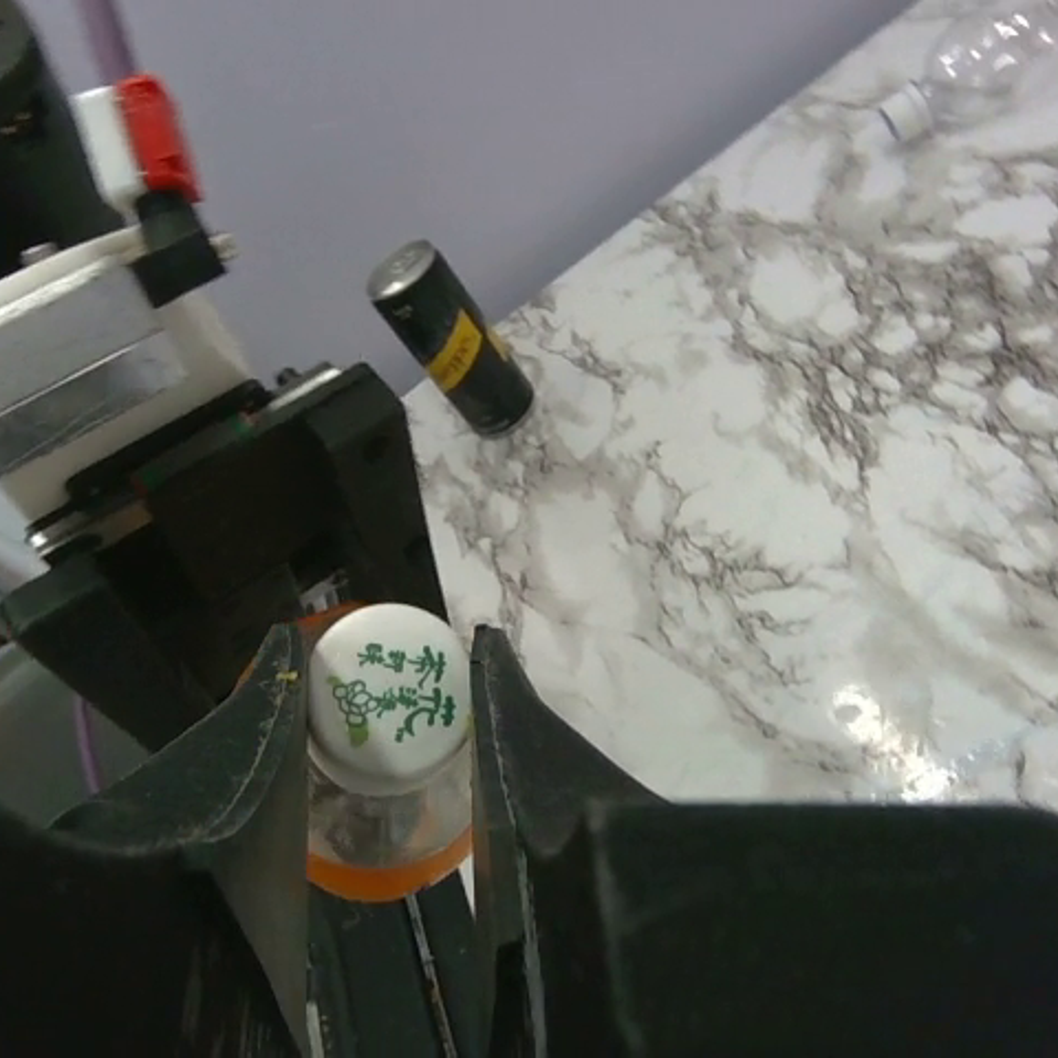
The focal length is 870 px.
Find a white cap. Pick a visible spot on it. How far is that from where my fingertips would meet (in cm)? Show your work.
Where the fingertips would meet: pixel (400, 648), depth ≈ 14.9 cm
White cap: pixel (389, 699), depth ≈ 12.7 cm
Ahead = object depth − fingertip depth = 12.7 − 14.9 = -2.2 cm
Right of the fingertips ≈ -0.1 cm
Down from the fingertips ≈ 0.5 cm
Total distance = √(ahead² + right² + down²) = √((-2.2)² + (-0.1)² + 0.5²) = 2.3 cm
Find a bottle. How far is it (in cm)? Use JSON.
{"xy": [999, 56], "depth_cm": 54.4}
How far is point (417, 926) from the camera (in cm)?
44.9
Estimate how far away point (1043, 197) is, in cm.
49.0
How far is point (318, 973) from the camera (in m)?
0.460
